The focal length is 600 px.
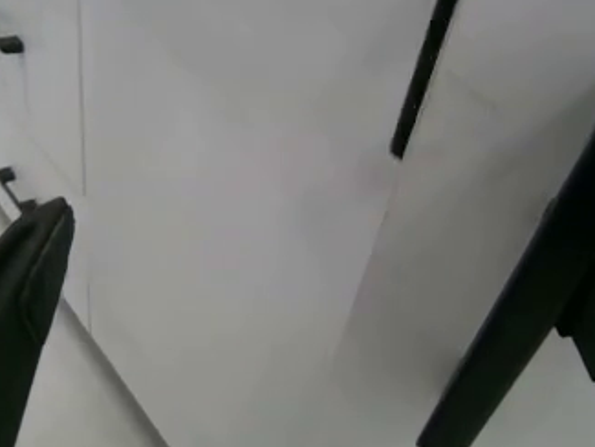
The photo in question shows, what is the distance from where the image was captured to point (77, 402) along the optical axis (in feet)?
2.543

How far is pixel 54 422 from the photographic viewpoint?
2.451ft

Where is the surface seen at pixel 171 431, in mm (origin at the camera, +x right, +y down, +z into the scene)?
(-139, 227, 648)

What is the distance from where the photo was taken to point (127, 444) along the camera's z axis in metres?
0.740

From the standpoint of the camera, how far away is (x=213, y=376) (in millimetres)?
518

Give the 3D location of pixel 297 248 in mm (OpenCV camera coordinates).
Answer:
(-1, 15, 371)

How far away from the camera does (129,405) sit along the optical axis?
0.783m

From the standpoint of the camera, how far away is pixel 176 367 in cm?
58.9

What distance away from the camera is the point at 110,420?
761 millimetres

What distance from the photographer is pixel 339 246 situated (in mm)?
337

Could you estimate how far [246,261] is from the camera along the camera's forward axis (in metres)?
0.425
